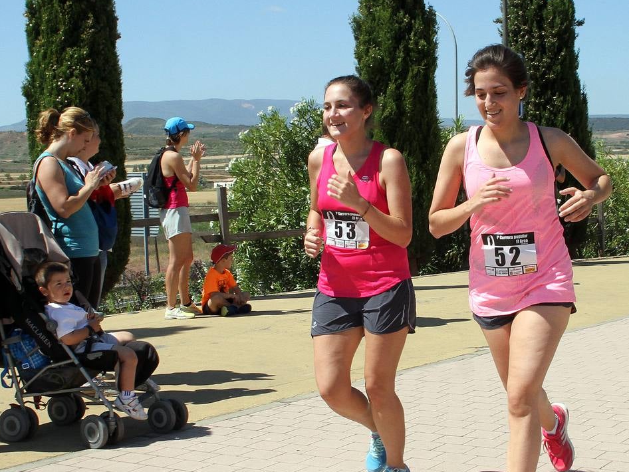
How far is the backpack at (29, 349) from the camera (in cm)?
638.7
